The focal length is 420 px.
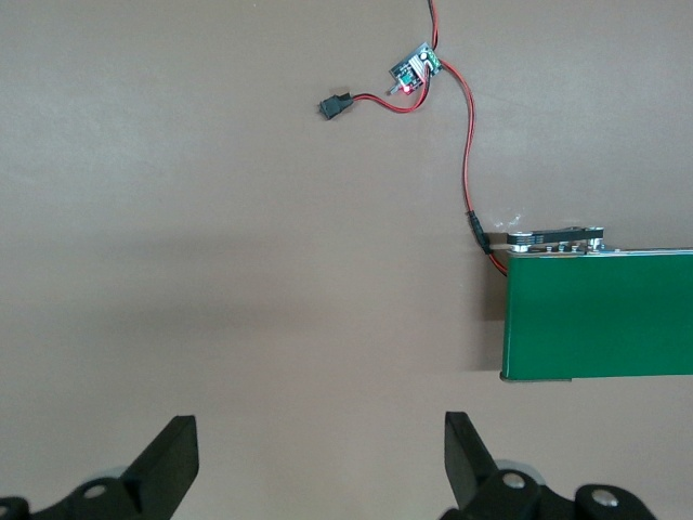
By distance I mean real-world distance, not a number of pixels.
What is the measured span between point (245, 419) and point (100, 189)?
0.36 metres

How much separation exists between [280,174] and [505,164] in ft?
0.90

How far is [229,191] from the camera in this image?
0.52m

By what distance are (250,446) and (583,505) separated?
57.6 cm

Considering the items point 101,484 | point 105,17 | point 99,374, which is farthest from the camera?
point 99,374

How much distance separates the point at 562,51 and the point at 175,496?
56.2 cm

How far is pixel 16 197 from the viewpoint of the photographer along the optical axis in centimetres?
51.7

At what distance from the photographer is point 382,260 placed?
53.7cm

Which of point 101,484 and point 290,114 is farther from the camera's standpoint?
point 290,114

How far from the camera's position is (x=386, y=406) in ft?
1.92

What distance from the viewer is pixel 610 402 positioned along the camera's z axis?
58.4cm

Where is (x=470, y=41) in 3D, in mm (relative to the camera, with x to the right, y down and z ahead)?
(139, -257, 479)

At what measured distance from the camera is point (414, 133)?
1.649 ft

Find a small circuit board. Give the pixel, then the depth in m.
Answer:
(414, 72), 0.479 m

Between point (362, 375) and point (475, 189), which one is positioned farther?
point (362, 375)

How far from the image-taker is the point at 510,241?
47.1 cm

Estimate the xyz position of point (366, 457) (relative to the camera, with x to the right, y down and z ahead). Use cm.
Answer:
(2.4, 27.8, 60.2)

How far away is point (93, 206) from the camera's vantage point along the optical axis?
52.0cm
